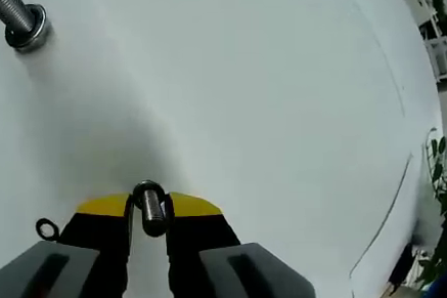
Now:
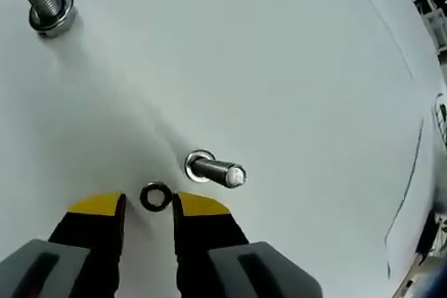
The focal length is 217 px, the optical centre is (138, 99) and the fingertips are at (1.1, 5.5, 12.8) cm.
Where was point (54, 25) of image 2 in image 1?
[27, 42]
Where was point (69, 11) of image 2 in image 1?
[42, 29]
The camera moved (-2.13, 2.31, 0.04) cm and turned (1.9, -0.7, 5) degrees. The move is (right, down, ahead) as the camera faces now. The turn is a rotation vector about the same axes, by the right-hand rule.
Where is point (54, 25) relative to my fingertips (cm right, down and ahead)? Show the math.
In image 1: (27, 42)
Lens distortion: noticeable, but triangulation still works here
Without the rotation = (27, 42) rotated by (-1.9, 0.7, -5) degrees = (27, 60)
Shift in y = 60 - 25 = 35 px
Pixels from centre = 60 - 99 = -39 px
Depth = (focal length * move down - pixels from centre * move ahead) / shift = (217 * 2.31 - (-39) * 0.04) / 35 = (501.27 - (-1.56)) / 35 = 502.83 / 35 = 14.4 cm
Right of the camera ≈ -6.2 cm
Down from the camera ≈ -5.5 cm
Offset = (right, down, depth) - fingertips = (-6.2, -5.5, 14.4) - (1.1, 5.5, 12.8) = (-7.3, -11.0, 1.6) cm
Between the fingers? no
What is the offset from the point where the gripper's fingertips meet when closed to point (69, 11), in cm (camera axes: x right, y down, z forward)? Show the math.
In image 1: (42, 29)
Lens distortion: noticeable, but triangulation still works here
Without the rotation = (42, 29) rotated by (-1.9, 0.7, -5) degrees = (41, 46)
Shift in y = 46 - 11 = 35 px
Pixels from centre = 46 - 99 = -53 px
Depth = (focal length * move down - pixels from centre * move ahead) / shift = (217 * 2.31 - (-53) * 0.04) / 35 = (501.27 - (-2.12)) / 35 = 503.39 / 35 = 14.4 cm
Right of the camera ≈ -5.1 cm
Down from the camera ≈ -6.5 cm
Offset = (right, down, depth) - fingertips = (-5.1, -6.5, 14.4) - (1.1, 5.5, 12.8) = (-6.2, -12.0, 1.6) cm
Between the fingers? no
